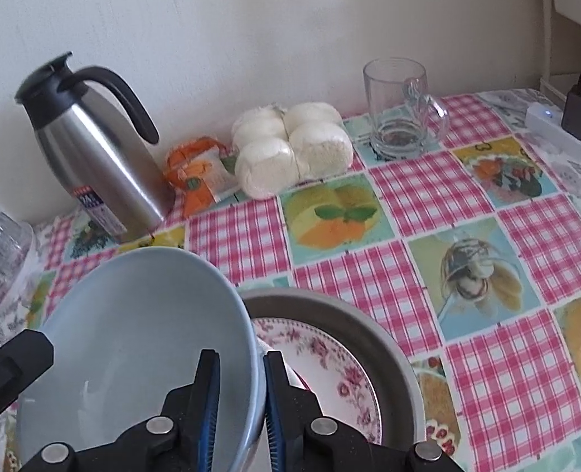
greater camera distance (the surface at (90, 44), the surface at (50, 256)): The surface at (50, 256).
depth of the surface at (197, 3): 39 centimetres.
less depth (the surface at (131, 71) vs the surface at (174, 443)): The surface at (174, 443).
est. distance the surface at (131, 71) to the surface at (50, 256): 35 centimetres.
sensor-to-surface at (280, 11) distance: 42 centimetres.
